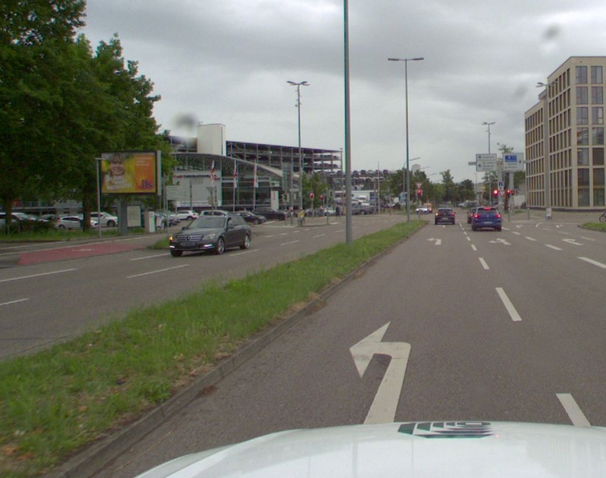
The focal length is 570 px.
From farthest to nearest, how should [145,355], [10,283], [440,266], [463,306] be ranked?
[10,283]
[440,266]
[463,306]
[145,355]

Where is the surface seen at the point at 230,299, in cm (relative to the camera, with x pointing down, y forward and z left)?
(82, 832, 89)

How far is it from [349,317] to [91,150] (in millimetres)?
36090

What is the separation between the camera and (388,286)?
10815 millimetres

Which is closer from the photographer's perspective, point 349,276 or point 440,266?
point 349,276

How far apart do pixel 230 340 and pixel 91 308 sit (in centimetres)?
431

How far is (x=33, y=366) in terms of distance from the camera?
5583mm

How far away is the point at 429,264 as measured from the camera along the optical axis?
14.3 metres

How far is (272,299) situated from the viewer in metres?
7.97

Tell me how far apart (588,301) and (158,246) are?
2393cm

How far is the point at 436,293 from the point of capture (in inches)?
381

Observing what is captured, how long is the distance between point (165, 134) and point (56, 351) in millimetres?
51729

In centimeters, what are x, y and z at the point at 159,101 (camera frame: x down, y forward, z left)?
(-1129, 5013, 1110)

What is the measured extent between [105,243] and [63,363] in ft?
91.4

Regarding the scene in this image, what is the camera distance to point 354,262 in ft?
45.5

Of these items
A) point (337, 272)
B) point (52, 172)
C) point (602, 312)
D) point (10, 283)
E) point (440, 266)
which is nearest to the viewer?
point (602, 312)

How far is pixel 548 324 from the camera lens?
6.72 meters

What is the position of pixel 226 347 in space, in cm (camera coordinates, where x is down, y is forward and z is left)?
(105, 600, 67)

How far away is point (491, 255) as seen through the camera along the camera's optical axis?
1648 centimetres

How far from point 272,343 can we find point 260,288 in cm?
302

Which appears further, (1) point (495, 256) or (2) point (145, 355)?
(1) point (495, 256)

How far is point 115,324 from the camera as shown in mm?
7059

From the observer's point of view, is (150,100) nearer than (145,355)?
No
